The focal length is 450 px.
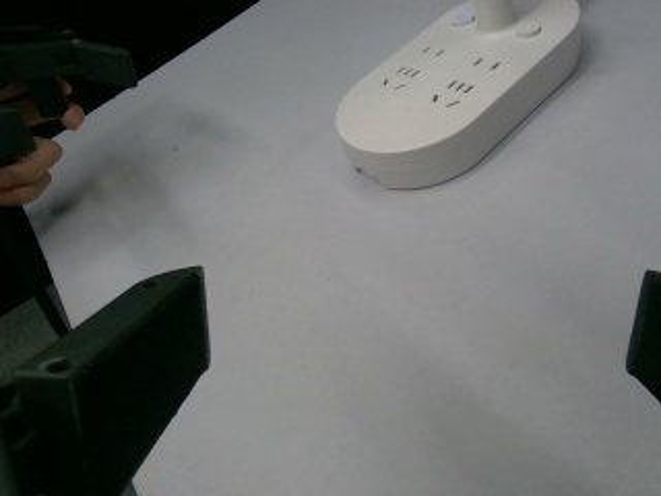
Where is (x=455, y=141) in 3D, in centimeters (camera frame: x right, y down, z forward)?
(6.7, -5.7, 23.5)

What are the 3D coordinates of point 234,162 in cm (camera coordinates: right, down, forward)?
(-7.3, -6.6, 35.4)

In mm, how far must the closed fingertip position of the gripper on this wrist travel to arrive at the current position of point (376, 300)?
115

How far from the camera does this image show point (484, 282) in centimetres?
20.7

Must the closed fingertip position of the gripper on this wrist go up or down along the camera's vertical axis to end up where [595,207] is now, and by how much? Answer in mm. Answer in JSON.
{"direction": "up", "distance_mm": 26}

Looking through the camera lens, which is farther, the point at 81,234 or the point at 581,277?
the point at 81,234

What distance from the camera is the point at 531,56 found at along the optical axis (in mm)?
247

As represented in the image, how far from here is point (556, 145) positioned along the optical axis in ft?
0.787

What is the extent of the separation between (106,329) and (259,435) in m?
0.153

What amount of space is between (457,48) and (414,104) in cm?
5.7

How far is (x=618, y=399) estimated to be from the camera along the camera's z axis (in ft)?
0.508

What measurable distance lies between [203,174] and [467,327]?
246 millimetres

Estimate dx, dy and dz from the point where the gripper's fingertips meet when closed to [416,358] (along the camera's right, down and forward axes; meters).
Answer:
(0.019, 0.043, 0.086)

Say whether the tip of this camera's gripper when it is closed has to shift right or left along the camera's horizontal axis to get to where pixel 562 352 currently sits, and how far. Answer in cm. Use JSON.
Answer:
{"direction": "right", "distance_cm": 7.5}

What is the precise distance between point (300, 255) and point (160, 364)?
189 mm

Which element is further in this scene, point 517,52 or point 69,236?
point 69,236

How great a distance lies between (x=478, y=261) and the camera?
21.5 cm

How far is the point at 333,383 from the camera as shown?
0.677ft

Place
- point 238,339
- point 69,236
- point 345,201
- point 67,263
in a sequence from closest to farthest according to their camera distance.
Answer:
point 238,339
point 345,201
point 67,263
point 69,236

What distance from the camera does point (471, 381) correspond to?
18.1 centimetres

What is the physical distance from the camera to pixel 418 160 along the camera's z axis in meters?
0.242

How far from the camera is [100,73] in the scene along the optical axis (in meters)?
0.326

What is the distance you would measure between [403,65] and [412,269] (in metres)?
0.147

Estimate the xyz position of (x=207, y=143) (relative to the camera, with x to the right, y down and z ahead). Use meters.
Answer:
(-0.102, -0.088, 0.388)

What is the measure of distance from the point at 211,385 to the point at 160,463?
0.133 ft

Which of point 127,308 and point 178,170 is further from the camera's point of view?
point 178,170

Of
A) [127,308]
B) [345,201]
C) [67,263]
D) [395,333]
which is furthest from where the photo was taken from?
[67,263]
